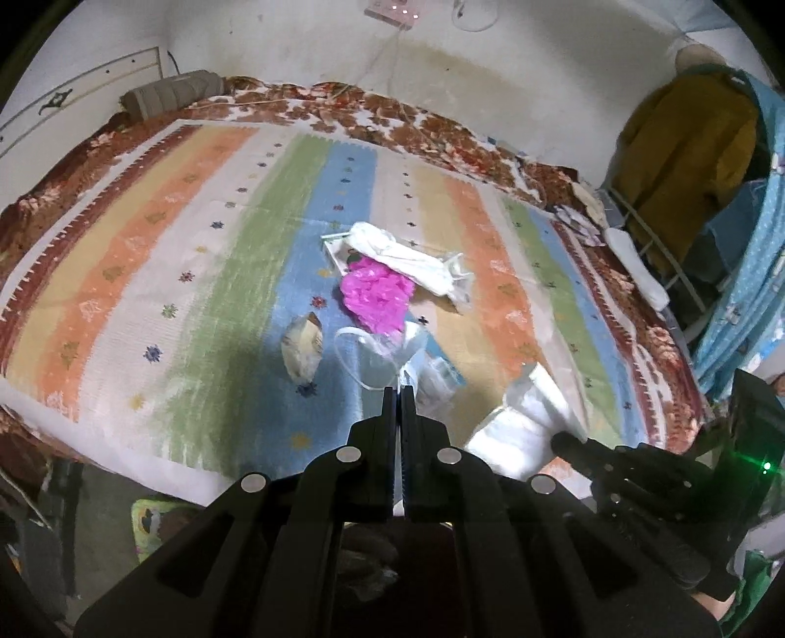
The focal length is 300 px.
**Question:** check: width of the pink plastic bag < 4 cm?
[A] Yes [B] No
**Answer:** [B]

**Question:** At what distance from the camera does the pink plastic bag appear?
[A] 35.0 cm [B] 22.3 cm [C] 9.0 cm [D] 14.2 cm
**Answer:** [A]

